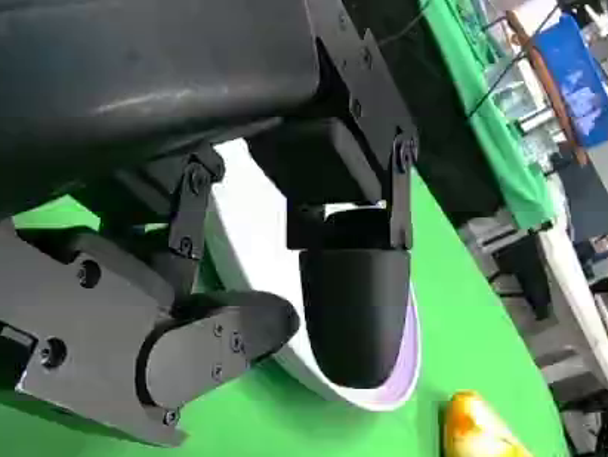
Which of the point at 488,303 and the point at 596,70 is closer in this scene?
the point at 488,303

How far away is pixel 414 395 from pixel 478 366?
7.39 inches

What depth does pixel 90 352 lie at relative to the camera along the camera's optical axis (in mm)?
90

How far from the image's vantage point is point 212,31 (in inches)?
2.99

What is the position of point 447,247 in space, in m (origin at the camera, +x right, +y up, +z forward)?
(0.159, -0.022, 0.641)

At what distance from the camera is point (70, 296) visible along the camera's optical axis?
8.7 centimetres

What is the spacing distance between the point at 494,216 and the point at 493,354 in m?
0.504

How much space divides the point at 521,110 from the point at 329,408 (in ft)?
2.854

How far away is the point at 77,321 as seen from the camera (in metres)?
0.088

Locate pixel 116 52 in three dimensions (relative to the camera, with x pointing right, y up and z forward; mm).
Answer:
(-20, 19, 65)

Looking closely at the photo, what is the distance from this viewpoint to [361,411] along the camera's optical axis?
12.26 inches

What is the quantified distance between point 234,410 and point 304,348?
0.128 feet

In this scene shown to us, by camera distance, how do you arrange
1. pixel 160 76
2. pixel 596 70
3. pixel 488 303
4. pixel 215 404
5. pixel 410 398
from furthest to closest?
pixel 596 70 → pixel 488 303 → pixel 410 398 → pixel 215 404 → pixel 160 76

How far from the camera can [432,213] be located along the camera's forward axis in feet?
2.133

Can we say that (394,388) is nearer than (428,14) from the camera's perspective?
Yes

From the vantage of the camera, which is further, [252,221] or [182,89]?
[252,221]

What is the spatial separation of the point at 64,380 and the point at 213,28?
0.054 metres

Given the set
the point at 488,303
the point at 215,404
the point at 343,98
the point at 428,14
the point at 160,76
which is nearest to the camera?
the point at 160,76

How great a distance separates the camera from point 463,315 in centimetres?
57.6

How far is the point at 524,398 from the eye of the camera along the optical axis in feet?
2.109

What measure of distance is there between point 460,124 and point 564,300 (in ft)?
1.580

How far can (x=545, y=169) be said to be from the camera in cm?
120.0

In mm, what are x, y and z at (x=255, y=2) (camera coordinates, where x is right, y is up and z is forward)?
(-7, 32, 83)
